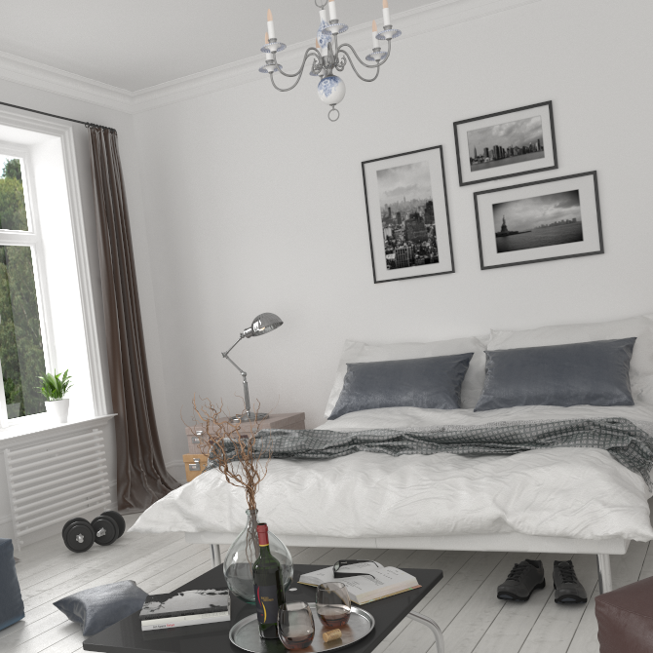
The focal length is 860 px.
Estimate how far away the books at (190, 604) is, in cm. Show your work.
Opposite edges: (142, 607), (230, 598)
Real size ≈ 26.3 cm
Apparent size = √((230 − 142)² + (607 − 598)²) = 88 px
Distance = focal length × real size ÷ apparent size = 860 × 26.3 ÷ 88 = 257.0 cm
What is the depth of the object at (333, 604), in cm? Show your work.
Opposite edges: (333, 581), (333, 628)
Real size ≈ 12.7 cm
Apparent size = 628 − 581 = 47 px
Distance = focal length × real size ÷ apparent size = 860 × 12.7 ÷ 47 = 232.4 cm
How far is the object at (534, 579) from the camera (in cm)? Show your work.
Opposite edges: (497, 588), (585, 591)
Real size ≈ 33.7 cm
Apparent size = √((585 − 497)² + (591 − 588)²) = 88 px
Distance = focal length × real size ÷ apparent size = 860 × 33.7 ÷ 88 = 329.3 cm
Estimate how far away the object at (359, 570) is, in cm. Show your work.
Opposite edges: (332, 568), (381, 566)
Real size ≈ 15.2 cm
Apparent size = √((381 − 332)² + (568 − 566)²) = 49 px
Distance = focal length × real size ÷ apparent size = 860 × 15.2 ÷ 49 = 266.8 cm
